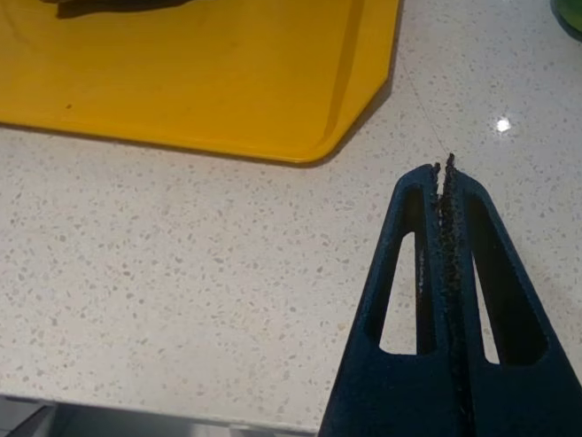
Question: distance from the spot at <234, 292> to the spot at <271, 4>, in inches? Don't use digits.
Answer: Nine inches.

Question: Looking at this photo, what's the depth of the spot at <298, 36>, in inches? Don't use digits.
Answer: Eighteen inches.

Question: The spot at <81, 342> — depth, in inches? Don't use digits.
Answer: Fourteen inches.

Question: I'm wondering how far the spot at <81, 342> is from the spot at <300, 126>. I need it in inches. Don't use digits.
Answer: Eight inches.

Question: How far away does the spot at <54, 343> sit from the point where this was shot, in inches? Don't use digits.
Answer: Fourteen inches.

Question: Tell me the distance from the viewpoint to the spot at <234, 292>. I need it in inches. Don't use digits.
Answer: Fourteen inches.

